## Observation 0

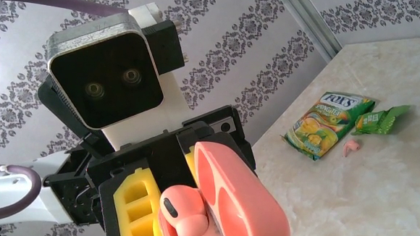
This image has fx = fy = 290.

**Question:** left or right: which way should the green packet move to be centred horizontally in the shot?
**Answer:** Left

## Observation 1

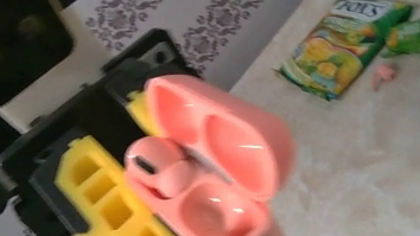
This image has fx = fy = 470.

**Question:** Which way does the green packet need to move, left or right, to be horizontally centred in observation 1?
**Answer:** Left

